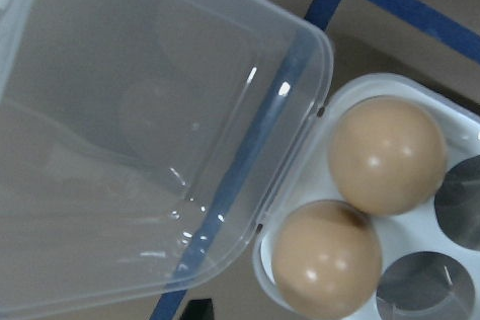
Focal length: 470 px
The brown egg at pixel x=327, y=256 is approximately 39 mm in width.
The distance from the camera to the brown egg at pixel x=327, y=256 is 161 mm.
